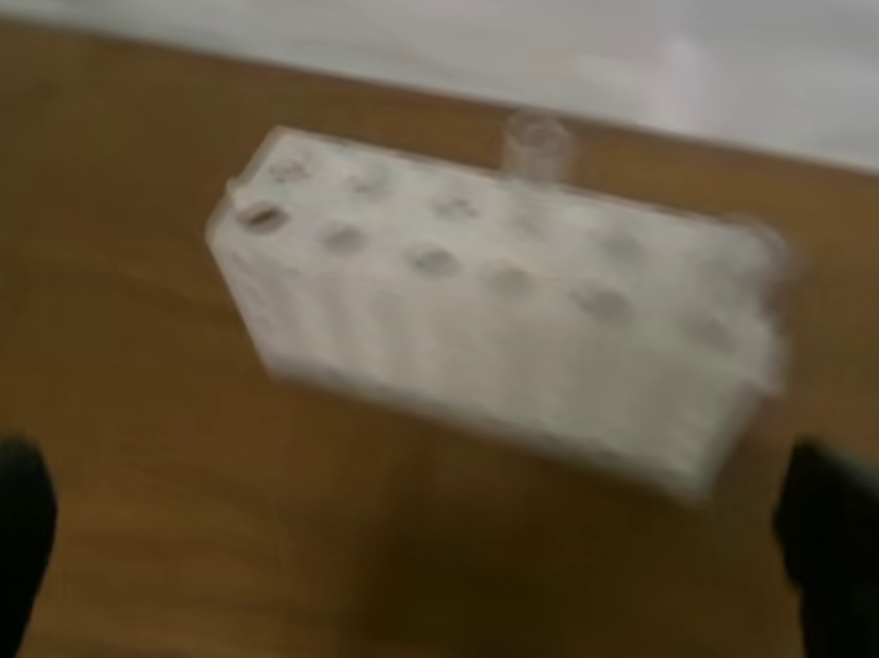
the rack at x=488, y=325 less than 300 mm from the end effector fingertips yep
